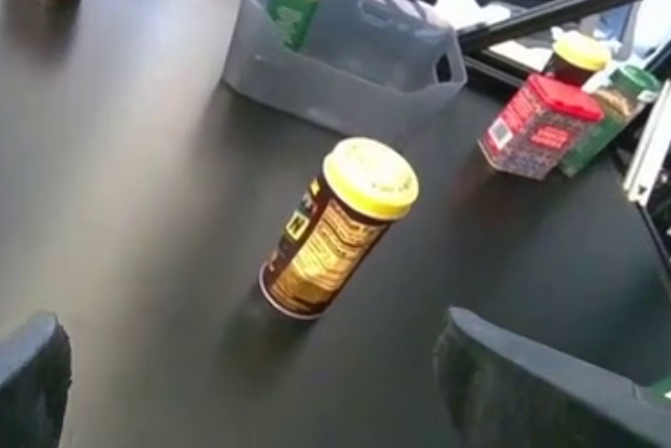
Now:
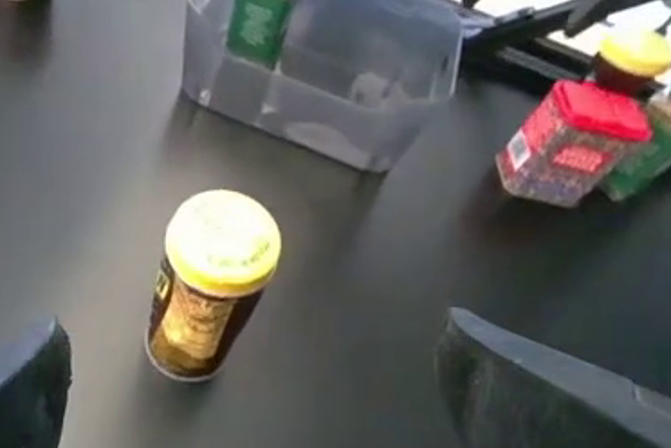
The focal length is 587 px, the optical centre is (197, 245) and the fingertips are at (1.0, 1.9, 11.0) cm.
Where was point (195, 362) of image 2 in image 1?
[322, 295]
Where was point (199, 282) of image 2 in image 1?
[365, 205]
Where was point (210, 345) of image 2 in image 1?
[343, 276]
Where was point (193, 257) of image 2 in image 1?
[360, 184]
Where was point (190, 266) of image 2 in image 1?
[358, 192]
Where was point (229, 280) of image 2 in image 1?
[390, 203]
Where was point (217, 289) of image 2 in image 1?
[378, 212]
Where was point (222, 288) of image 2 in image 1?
[383, 210]
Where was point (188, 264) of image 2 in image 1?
[356, 190]
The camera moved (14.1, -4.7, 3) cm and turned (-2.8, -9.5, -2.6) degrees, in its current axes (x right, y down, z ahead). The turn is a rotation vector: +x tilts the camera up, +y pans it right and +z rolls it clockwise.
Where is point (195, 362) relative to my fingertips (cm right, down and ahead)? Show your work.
In image 1: (322, 295)
Lens distortion: small
With the camera's turn undone = (322, 295) rotated by (2.8, 9.5, 2.6) degrees = (426, 276)
Parallax in x = 426 - 195 = 231 px
Pixels from centre = 426 - 197 = 229 px
Depth = (focal length * move right - pixels from centre * move ahead) / parallax = (587 * 14.1 - 229 * 3) / 231 = (8276.7 - 687) / 231 = 7589.7 / 231 = 32.9 cm
Right of the camera = (x - centre x) * depth / focal length = (195 - 197) * 32.9 / 587 = -0.1 cm
Down from the camera = (y - centre y) * depth / focal length = (362 - 245) * 32.9 / 587 = 6.6 cm
Offset = (right, down, depth) - fingertips = (-0.1, 6.6, 32.9) - (1.0, 1.9, 11.0) = (-1.1, 4.7, 21.9) cm
Would closing now pinch that exact spot? no
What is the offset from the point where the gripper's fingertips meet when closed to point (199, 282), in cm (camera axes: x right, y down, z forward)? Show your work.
In image 1: (365, 205)
Lens distortion: small
With the camera's turn undone = (365, 205) rotated by (2.8, 9.5, 2.6) degrees = (480, 183)
Parallax in x = 480 - 199 = 281 px
Pixels from centre = 480 - 197 = 283 px
Depth = (focal length * move right - pixels from centre * move ahead) / parallax = (587 * 14.1 - 283 * 3) / 281 = (8276.7 - 849) / 281 = 7427.7 / 281 = 26.4 cm
Right of the camera = (x - centre x) * depth / focal length = (199 - 197) * 26.4 / 587 = 0.1 cm
Down from the camera = (y - centre y) * depth / focal length = (282 - 245) * 26.4 / 587 = 1.7 cm
Offset = (right, down, depth) - fingertips = (0.1, 1.7, 26.4) - (1.0, 1.9, 11.0) = (-0.9, -0.2, 15.4) cm
Would closing now pinch that exact spot? no
